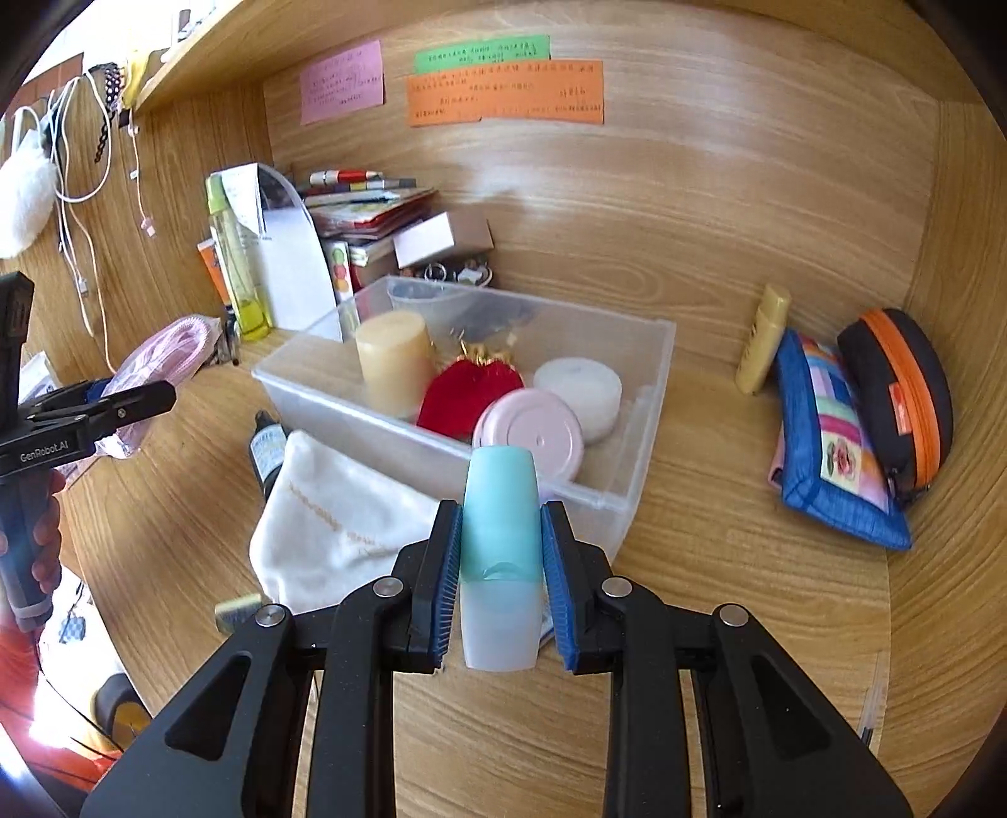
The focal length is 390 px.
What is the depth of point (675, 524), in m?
0.220
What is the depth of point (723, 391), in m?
0.311
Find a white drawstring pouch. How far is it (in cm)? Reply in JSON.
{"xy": [333, 526], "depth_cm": 18.9}
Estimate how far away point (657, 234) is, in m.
0.302
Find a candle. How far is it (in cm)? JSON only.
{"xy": [393, 341], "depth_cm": 25.6}
